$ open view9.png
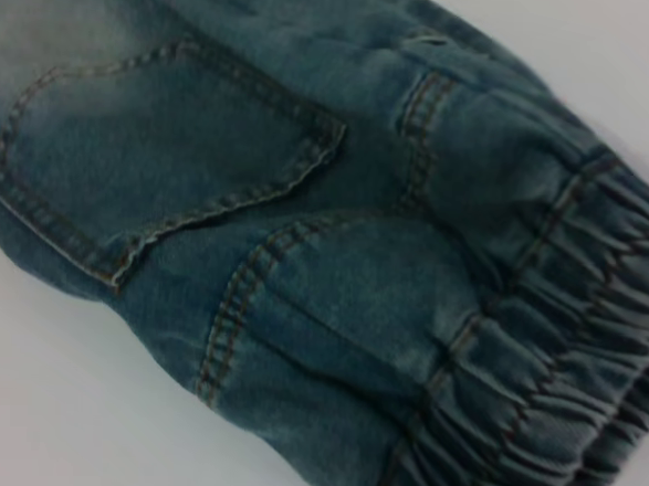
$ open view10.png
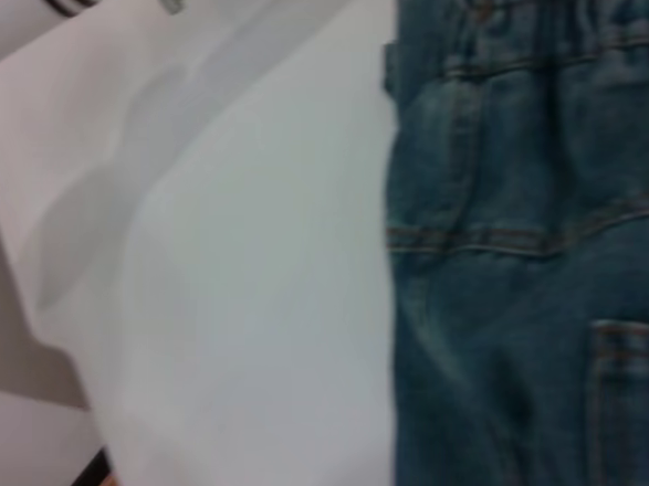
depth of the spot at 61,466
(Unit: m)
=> 1.279m
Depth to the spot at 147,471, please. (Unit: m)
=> 0.342m
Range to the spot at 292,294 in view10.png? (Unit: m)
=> 0.337m
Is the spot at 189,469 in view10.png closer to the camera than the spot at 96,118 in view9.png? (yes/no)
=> no
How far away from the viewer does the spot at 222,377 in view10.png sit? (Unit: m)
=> 0.339m
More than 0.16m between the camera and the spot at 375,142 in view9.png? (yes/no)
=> yes
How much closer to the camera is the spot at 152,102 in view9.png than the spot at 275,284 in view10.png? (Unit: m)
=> 0.062m
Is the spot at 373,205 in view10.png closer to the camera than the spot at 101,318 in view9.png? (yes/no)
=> no
